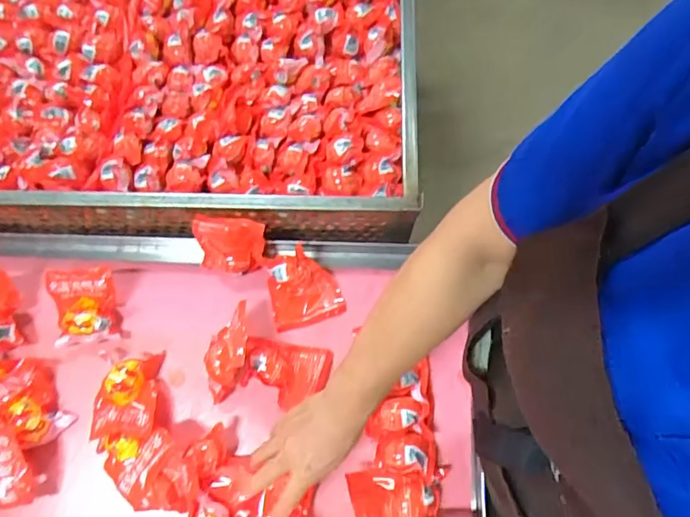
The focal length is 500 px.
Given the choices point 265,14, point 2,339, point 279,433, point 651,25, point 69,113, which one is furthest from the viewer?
point 265,14

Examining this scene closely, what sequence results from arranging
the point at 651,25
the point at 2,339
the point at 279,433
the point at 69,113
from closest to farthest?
the point at 651,25, the point at 279,433, the point at 2,339, the point at 69,113

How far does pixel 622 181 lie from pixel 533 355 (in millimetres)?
112

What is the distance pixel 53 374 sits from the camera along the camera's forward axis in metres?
0.663

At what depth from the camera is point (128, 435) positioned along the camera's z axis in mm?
602

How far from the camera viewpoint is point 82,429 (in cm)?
65.5

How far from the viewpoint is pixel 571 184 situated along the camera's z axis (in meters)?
0.278

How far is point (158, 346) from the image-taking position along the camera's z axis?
2.245ft

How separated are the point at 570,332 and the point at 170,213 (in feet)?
1.763

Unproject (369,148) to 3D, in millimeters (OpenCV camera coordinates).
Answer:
(36, -162, 743)

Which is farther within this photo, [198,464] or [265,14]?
[265,14]

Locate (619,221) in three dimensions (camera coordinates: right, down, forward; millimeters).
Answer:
(129, -17, 235)

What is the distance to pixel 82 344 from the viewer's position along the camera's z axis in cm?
66.8

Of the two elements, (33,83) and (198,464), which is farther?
(33,83)

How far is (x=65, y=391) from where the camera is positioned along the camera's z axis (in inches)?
26.09

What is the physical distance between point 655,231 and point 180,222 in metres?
0.601

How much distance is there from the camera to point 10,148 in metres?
0.732

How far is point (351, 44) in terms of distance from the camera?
81.7cm

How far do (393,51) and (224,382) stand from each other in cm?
57.9

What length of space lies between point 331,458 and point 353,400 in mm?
72

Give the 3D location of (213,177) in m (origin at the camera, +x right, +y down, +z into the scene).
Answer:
(-0.189, -0.116, 0.722)

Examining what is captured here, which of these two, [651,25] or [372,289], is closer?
[651,25]

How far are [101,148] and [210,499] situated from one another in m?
0.513
